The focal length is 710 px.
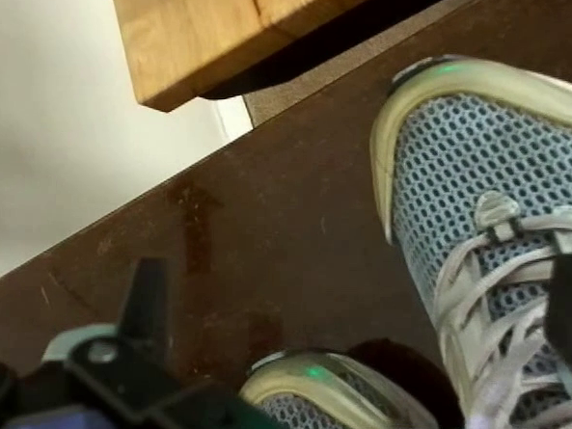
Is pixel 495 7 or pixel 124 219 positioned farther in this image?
pixel 124 219

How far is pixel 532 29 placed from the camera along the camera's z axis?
0.306 meters

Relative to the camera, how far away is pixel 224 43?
16.13 inches

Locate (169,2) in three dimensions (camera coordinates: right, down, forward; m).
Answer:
(-0.073, -0.132, 0.432)

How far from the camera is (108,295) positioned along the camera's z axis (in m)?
0.421

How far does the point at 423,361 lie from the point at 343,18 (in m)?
0.203

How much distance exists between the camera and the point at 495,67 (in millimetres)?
254

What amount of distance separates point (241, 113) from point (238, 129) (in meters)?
0.043

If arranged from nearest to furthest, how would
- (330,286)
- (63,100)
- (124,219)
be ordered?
(330,286)
(124,219)
(63,100)

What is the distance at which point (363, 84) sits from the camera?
34.5cm

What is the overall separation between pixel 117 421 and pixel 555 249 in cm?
16.5

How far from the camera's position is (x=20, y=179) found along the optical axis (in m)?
0.818

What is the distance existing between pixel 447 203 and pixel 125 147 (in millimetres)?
829

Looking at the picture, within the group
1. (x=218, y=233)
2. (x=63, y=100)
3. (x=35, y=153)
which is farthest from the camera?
(x=63, y=100)

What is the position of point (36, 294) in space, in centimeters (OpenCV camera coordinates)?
(-16.4, 5.3, 45.5)

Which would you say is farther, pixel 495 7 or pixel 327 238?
pixel 327 238

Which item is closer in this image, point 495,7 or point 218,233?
point 495,7

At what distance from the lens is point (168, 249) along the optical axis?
400mm

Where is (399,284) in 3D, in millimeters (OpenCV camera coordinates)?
(51, 32, 327)

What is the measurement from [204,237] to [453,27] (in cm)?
16.7

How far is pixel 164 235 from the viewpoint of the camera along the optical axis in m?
0.402

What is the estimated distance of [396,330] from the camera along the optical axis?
0.326 meters

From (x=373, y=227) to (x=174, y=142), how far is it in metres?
0.847
